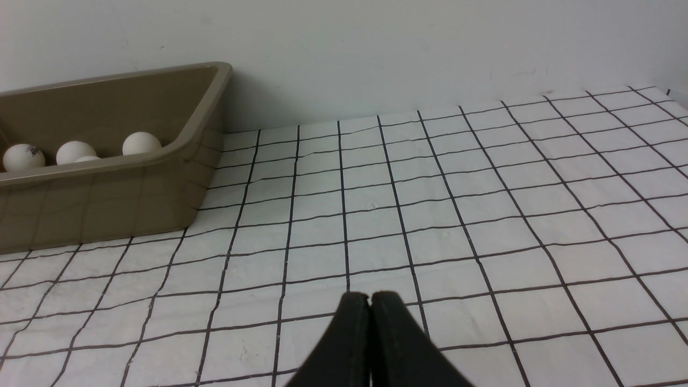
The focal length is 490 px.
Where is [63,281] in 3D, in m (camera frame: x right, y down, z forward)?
(-0.238, 0.065, 0.401)

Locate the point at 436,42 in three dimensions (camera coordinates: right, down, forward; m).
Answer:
(0.091, -0.178, 0.544)

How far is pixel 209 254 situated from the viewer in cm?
40.4

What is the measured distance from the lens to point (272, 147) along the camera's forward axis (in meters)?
0.561

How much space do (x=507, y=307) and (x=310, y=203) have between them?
0.205 meters

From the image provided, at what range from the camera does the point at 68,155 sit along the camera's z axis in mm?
527

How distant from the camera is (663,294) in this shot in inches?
12.27

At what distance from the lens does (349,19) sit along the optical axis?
1.733 ft

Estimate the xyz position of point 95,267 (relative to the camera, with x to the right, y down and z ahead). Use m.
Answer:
(-0.217, 0.055, 0.411)

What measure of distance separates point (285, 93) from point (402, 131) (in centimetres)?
14.6

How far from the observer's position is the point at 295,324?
329 mm

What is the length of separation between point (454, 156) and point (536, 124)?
0.347 feet

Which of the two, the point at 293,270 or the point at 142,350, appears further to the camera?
the point at 293,270

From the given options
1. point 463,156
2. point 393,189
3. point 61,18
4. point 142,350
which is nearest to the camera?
point 142,350

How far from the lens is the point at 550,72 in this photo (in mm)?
564

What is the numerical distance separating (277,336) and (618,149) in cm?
35.7

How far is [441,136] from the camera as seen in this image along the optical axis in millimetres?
529

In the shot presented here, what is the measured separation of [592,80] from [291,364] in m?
0.480

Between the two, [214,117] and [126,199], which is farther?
[214,117]

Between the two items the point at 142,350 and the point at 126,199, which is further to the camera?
the point at 126,199

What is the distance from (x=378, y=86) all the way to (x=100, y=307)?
36.8cm

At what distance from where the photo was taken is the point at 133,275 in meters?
0.397

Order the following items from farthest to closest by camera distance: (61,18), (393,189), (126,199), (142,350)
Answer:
(61,18), (393,189), (126,199), (142,350)
